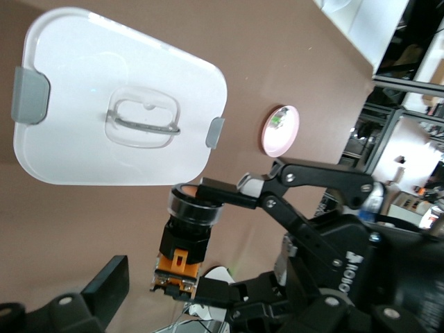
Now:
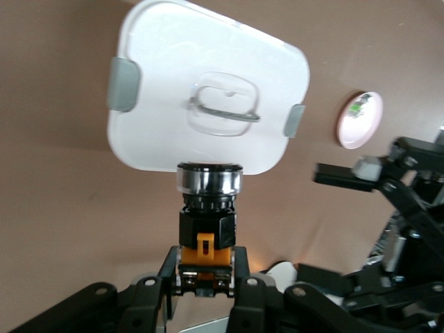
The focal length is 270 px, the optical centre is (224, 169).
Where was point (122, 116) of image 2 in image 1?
[30, 128]
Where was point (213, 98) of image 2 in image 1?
[132, 111]
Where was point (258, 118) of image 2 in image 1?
[179, 130]
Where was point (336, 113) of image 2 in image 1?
[260, 124]
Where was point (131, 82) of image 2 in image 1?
[38, 93]
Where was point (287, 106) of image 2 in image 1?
[208, 119]
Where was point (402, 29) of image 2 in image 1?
[311, 52]
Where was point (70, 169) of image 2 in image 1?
out of view
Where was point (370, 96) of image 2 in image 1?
[288, 109]
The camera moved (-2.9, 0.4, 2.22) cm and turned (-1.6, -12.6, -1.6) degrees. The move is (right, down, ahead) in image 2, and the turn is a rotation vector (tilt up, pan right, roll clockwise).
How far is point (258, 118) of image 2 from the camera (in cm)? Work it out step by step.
Match in image 1: (179, 130)
Lens distortion: small
Without the rotation = (179, 130) rotated by (1.6, 12.6, 1.6) degrees = (240, 122)
Parallax in x = 240 - 258 = -18 px
Pixels from centre = 240 - 224 = 16 px
Depth = (focal length * move right - pixels from centre * move ahead) / parallax = (270 * (-2.9) - 16 * 2.22) / (-18) = (-783 - 35.52) / (-18) = -818.52 / (-18) = 45.5 cm
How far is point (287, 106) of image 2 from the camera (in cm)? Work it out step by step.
Match in image 1: (208, 119)
Lens distortion: small
Without the rotation = (208, 119) rotated by (1.6, 12.6, 1.6) degrees = (269, 111)
Parallax in x = 269 - 287 = -18 px
Pixels from centre = 269 - 224 = 45 px
Depth = (focal length * move right - pixels from centre * move ahead) / parallax = (270 * (-2.9) - 45 * 2.22) / (-18) = (-783 - 99.9) / (-18) = -882.9 / (-18) = 49.0 cm
